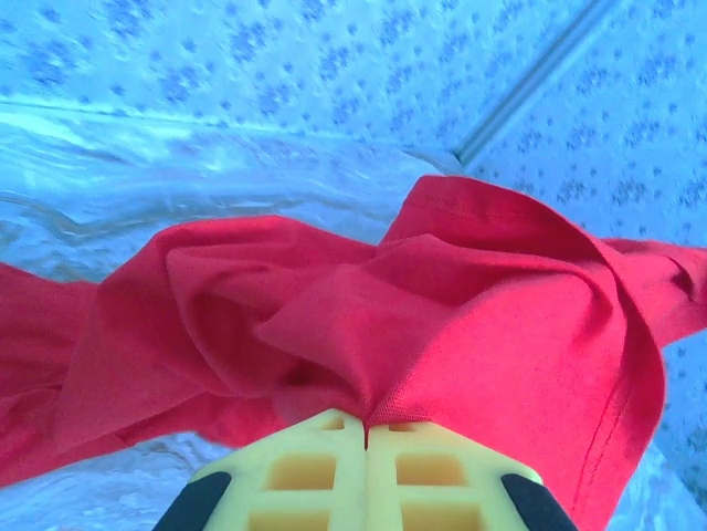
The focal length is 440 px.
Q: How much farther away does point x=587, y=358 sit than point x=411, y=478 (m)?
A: 0.065 m
